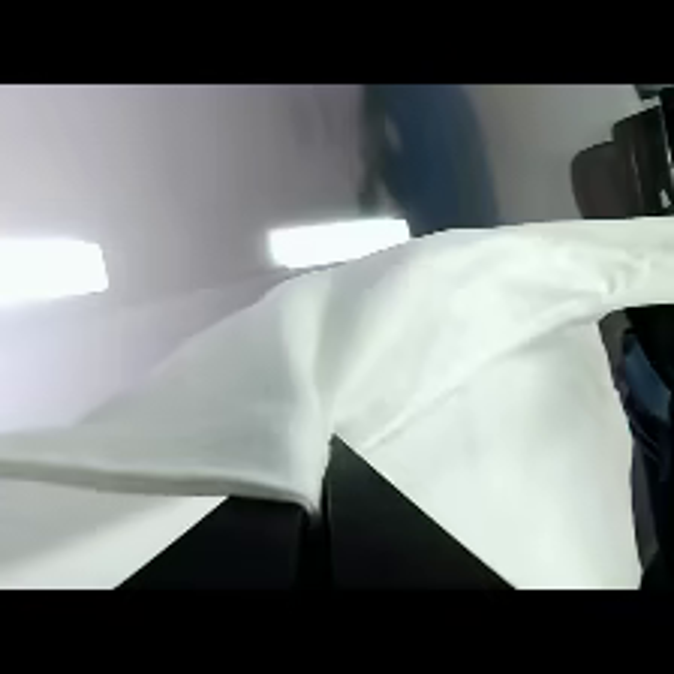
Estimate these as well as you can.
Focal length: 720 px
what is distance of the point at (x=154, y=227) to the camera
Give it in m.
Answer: roughly 0.314 meters
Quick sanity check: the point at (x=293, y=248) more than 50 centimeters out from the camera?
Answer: no
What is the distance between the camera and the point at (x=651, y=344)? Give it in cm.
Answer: roughly 79.3 centimeters
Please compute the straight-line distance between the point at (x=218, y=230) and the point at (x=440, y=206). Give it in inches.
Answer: roughly 8.3 inches
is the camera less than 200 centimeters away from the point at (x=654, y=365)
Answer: yes
